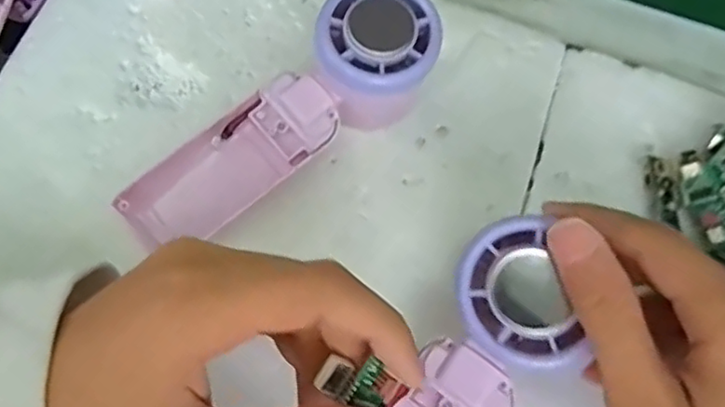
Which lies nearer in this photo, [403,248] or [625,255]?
[625,255]

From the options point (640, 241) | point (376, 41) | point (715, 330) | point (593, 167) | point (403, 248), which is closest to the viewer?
point (715, 330)

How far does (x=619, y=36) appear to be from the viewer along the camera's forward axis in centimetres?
36.9

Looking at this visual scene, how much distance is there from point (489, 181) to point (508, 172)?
11mm

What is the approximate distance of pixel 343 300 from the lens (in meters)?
0.195

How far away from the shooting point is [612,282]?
223mm

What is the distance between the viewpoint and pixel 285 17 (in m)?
0.335

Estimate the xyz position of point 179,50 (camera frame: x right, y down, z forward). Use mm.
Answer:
(-98, -81, 323)

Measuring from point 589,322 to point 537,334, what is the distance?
2.3 cm

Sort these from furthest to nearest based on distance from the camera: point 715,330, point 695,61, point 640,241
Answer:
point 695,61
point 640,241
point 715,330

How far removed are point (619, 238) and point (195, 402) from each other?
0.521 ft

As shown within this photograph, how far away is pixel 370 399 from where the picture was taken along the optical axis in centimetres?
21.7

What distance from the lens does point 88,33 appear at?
31.6 cm

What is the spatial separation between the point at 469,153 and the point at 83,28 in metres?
0.213

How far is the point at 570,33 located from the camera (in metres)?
0.364

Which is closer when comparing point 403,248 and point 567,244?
point 567,244

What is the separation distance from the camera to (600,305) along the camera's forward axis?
0.222 m

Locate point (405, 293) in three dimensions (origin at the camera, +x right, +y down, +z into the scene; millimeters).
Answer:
(19, 41, 299)

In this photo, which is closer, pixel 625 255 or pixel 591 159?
pixel 625 255

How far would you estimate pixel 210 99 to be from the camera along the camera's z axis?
31.9cm

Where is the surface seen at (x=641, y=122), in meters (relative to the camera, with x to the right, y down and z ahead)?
(0.143, -0.043, 0.345)

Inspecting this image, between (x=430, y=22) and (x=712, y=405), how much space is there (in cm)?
17.6

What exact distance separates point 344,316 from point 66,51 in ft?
0.726
